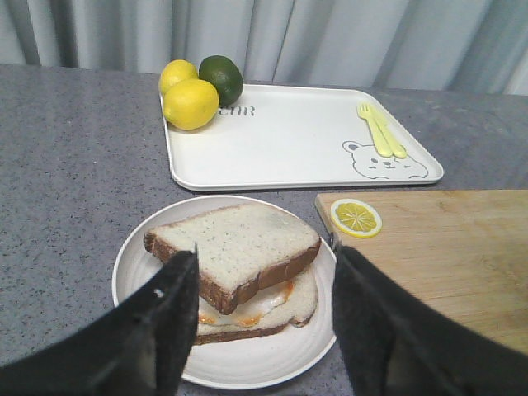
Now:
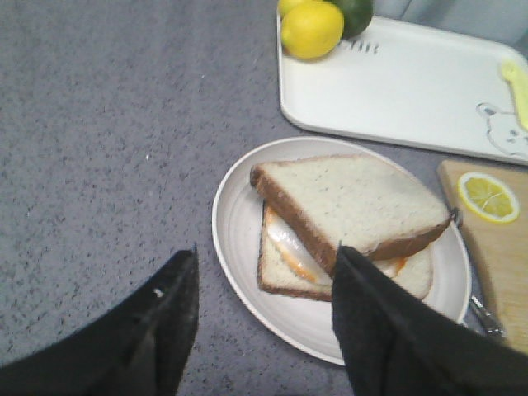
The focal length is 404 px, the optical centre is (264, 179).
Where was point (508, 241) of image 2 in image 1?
[377, 250]
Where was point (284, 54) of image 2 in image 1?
[170, 129]
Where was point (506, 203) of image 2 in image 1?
[370, 219]
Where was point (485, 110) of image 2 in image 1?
[349, 147]
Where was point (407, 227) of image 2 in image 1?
[283, 254]
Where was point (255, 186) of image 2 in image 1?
[150, 250]
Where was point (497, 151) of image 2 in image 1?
[363, 178]
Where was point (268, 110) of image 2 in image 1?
[161, 181]
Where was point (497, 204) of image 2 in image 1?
[363, 221]
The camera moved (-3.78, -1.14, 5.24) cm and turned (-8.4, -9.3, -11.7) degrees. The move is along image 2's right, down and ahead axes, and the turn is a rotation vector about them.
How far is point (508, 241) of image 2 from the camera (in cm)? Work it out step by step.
Same point in image 1: (377, 250)
Lens distortion: small
Corrected for the turn = (377, 250) rotated by (8.4, 9.3, 11.7) degrees = (437, 222)
Disparity in x = 437 - 508 = -71 px
Pixels from centre = 437 - 264 = 173 px
Depth = (focal length * move right - pixels from centre * move ahead) / disparity = (404 * (-3.78) - 173 * 5.24) / (-71) = (-1527.12 - 906.52) / (-71) = -2433.64 / (-71) = 34.3 cm
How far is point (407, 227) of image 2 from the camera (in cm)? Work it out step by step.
Same point in image 1: (283, 254)
Lens distortion: small
Corrected for the turn = (283, 254) rotated by (8.4, 9.3, 11.7) degrees = (339, 204)
Disparity in x = 339 - 407 = -68 px
Pixels from centre = 339 - 264 = 75 px
Depth = (focal length * move right - pixels from centre * move ahead) / disparity = (404 * (-3.78) - 75 * 5.24) / (-68) = (-1527.12 - 393) / (-68) = -1920.12 / (-68) = 28.2 cm
